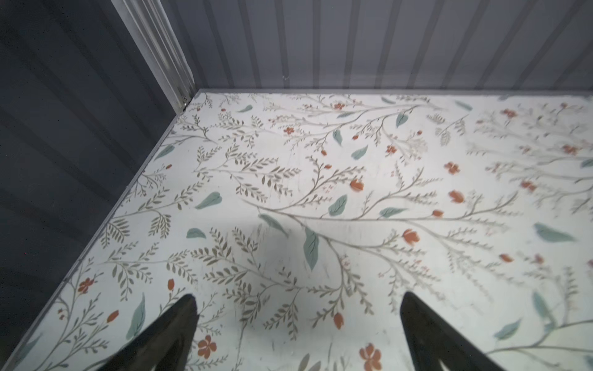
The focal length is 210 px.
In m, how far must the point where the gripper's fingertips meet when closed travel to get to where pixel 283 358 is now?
0.097

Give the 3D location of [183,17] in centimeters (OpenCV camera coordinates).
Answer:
(-18.6, -26.0, 34.4)

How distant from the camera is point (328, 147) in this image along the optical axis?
0.281m

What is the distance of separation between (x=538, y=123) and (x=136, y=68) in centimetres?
59.0

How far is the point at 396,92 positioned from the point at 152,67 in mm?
417

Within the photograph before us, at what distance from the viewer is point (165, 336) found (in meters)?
0.074

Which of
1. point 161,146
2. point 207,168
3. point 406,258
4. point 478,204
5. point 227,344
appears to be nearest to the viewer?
point 227,344

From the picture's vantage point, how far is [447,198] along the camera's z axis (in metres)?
0.226

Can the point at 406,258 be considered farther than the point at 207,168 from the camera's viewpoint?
No

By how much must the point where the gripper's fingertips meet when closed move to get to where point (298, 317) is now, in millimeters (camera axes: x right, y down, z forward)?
(2, 52, 78)

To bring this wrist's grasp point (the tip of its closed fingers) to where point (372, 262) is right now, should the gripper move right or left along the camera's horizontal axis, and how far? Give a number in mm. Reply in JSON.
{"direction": "right", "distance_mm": 71}

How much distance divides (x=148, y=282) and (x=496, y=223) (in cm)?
34.3

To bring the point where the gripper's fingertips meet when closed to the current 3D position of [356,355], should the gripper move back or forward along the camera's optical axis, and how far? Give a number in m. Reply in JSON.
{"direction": "forward", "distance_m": 0.061}

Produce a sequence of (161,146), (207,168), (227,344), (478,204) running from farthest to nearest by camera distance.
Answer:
1. (161,146)
2. (207,168)
3. (478,204)
4. (227,344)

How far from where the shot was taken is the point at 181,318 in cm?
8.4

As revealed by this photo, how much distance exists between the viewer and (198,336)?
171 millimetres

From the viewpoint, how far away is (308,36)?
33.7cm

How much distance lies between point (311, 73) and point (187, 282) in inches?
14.06

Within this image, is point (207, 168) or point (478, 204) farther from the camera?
point (207, 168)

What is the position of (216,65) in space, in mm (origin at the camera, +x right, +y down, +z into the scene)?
(-150, -213, 392)

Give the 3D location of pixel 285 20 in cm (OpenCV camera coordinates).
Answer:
(-1.6, -24.2, 32.6)

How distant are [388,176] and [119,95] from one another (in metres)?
0.390

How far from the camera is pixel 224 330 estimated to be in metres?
0.172

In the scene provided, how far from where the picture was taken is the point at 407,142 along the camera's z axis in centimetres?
27.6

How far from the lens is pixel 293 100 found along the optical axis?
0.349 metres

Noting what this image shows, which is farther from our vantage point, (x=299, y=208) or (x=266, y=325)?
(x=299, y=208)

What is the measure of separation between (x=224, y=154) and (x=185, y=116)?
0.126m
